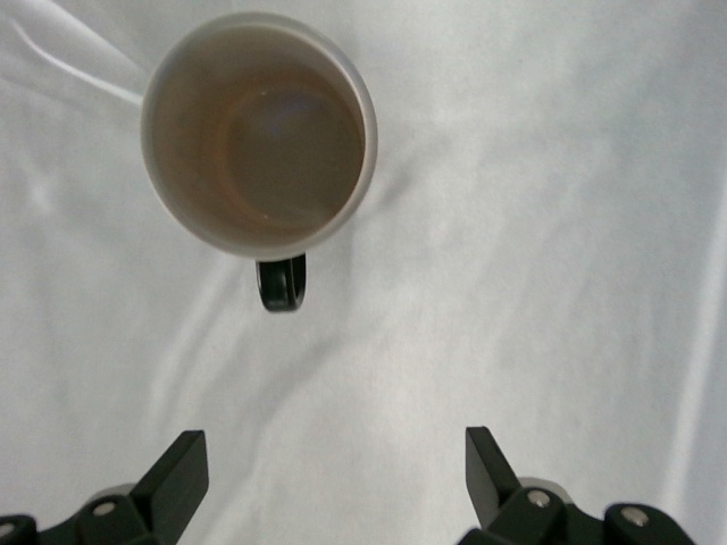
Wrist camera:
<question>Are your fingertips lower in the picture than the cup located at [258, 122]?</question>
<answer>Yes</answer>
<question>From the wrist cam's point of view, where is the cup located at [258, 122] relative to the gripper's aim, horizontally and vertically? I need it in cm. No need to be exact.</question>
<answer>Left: 5 cm, up: 13 cm</answer>
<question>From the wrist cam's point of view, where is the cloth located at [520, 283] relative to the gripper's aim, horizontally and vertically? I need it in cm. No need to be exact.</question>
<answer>Right: 11 cm, up: 4 cm</answer>
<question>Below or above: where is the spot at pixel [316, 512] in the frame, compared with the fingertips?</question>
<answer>Below</answer>
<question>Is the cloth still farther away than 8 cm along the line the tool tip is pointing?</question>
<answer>Yes</answer>
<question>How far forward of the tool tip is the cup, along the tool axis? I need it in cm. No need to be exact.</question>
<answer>9 cm</answer>
